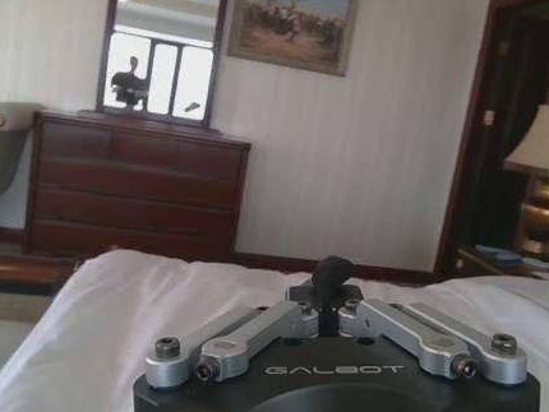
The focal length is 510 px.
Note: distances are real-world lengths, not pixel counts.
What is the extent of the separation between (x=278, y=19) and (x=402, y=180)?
1415 mm

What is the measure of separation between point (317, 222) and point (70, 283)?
255.2 centimetres

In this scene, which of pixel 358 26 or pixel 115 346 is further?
pixel 358 26

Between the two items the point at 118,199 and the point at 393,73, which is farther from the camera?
the point at 393,73

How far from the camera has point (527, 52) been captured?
3.269m

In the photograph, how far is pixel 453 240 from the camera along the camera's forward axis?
11.830 feet

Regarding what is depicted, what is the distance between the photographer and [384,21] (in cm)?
333.3

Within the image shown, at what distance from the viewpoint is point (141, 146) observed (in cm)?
277.0

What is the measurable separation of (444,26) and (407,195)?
122.3 cm

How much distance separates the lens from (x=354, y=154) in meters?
3.498

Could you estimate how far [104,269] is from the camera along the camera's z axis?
1.222 metres

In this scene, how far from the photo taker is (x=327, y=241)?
3.599m

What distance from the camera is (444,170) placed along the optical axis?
11.916 ft

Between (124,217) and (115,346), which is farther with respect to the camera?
(124,217)

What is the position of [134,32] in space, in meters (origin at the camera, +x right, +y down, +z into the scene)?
(-0.853, -1.064, 3.052)

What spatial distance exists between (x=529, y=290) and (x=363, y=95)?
2.160 meters

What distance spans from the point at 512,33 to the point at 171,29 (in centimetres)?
227.8

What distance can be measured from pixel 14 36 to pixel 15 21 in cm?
9.0

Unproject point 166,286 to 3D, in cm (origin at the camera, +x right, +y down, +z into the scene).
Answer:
(-25.3, 18.9, 120.9)

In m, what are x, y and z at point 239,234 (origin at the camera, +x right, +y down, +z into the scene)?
(-0.237, 0.189, 3.480)

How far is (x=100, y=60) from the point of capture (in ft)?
10.132

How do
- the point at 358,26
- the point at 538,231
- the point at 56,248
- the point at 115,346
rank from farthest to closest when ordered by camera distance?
1. the point at 358,26
2. the point at 56,248
3. the point at 538,231
4. the point at 115,346

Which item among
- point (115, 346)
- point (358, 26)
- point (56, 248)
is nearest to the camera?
point (115, 346)
